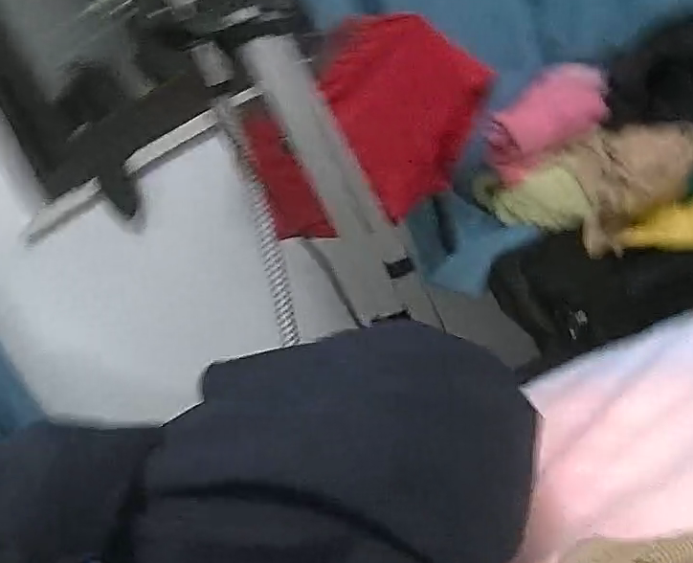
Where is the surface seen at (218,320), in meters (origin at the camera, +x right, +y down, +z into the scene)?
(-0.333, 0.098, 1.823)

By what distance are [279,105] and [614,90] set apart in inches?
23.05

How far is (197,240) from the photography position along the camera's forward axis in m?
1.778

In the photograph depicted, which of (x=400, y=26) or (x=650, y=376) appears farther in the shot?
(x=400, y=26)

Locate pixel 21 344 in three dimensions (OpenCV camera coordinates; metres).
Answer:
(-0.921, 0.157, 1.850)

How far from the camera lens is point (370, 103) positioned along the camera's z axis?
1061 millimetres

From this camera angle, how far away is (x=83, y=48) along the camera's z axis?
1739 mm

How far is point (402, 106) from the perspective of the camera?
1066mm

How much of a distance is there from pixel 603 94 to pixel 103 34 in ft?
4.174

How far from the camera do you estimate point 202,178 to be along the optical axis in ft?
5.720

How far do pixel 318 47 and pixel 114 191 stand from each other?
86.2 cm

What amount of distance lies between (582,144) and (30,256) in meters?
1.442

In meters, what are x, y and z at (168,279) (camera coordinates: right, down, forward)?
(-0.460, -0.012, 1.799)

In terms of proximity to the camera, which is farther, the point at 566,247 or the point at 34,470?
the point at 566,247

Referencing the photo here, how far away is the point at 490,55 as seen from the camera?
131.3cm

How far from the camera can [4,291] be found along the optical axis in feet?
6.029

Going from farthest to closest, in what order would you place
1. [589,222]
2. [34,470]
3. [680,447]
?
[589,222]
[680,447]
[34,470]

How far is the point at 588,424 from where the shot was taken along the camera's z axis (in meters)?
0.353

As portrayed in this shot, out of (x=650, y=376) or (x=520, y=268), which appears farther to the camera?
(x=520, y=268)

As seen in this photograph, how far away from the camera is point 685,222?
908 millimetres

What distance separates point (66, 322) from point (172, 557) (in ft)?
5.860

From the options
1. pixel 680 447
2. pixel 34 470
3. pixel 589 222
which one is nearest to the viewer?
pixel 34 470

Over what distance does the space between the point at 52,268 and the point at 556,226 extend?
1349 mm
